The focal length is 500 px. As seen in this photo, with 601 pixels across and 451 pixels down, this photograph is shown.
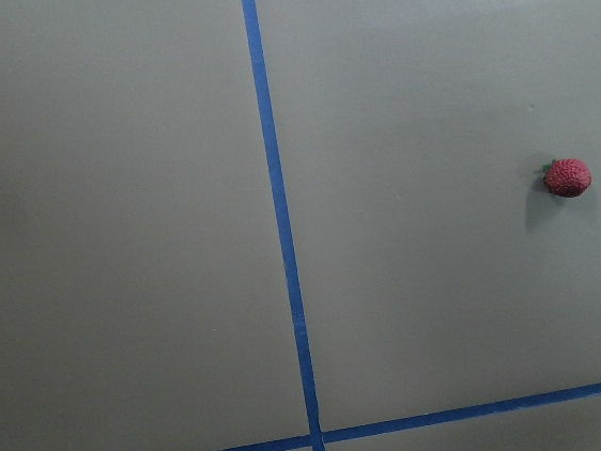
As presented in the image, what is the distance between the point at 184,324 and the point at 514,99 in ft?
1.024

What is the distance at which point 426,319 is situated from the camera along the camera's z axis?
1.315 feet

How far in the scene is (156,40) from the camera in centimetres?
36.8

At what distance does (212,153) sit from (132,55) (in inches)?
3.68

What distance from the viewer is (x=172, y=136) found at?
375 millimetres

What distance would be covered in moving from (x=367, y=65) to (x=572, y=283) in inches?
9.47

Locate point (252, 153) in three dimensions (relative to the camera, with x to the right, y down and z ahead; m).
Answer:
(-0.037, -0.055, 0.380)

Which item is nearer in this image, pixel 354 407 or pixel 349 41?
pixel 349 41

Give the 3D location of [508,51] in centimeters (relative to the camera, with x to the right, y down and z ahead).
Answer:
(16.1, -13.5, 38.7)

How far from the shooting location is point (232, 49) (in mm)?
372

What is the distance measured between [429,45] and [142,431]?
14.78 inches

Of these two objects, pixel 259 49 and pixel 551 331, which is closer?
pixel 259 49

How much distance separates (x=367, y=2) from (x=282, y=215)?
0.174m

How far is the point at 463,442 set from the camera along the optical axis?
412mm

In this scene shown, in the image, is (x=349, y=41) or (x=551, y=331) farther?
(x=551, y=331)

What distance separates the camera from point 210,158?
0.378 metres

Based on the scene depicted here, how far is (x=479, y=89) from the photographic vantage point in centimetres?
38.8

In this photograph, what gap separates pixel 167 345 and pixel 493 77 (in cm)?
32.9

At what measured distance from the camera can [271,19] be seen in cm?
37.2

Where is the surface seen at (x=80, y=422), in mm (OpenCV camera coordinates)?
(-173, 155, 389)

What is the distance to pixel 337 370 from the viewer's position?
40.0 cm
